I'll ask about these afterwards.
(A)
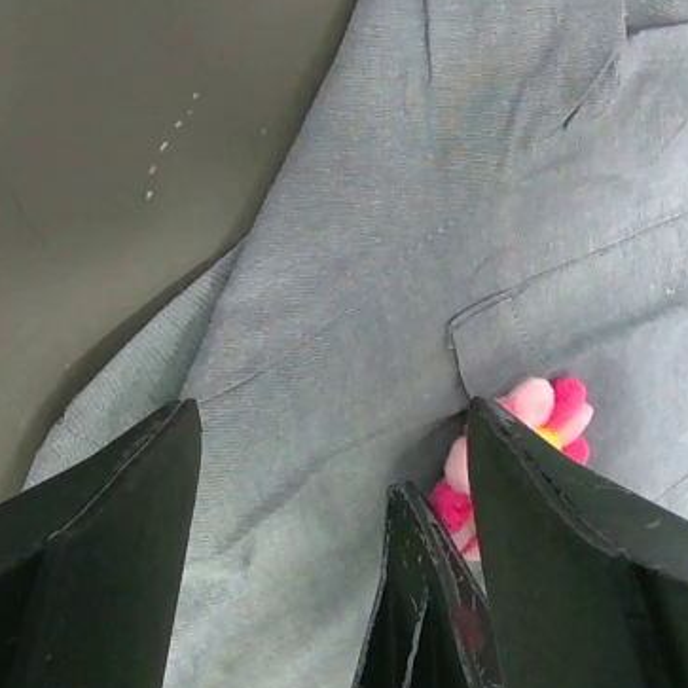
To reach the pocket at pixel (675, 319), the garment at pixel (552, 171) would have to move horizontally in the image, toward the right.
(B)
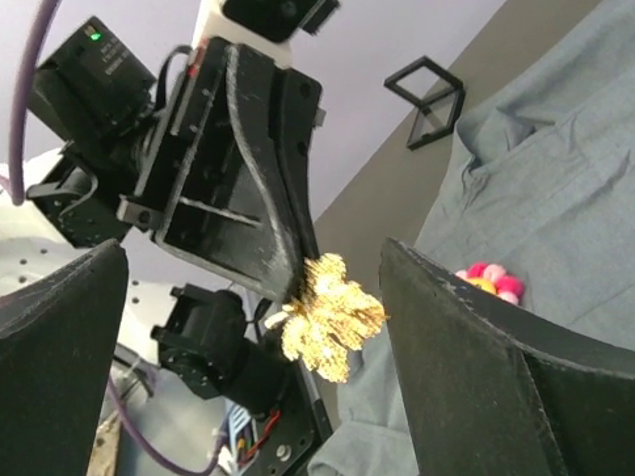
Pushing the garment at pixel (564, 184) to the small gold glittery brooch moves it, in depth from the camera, closer
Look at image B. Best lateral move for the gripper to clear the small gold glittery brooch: left.
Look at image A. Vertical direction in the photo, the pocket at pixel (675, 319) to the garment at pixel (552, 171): up.
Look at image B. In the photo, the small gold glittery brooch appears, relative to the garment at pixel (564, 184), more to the left.
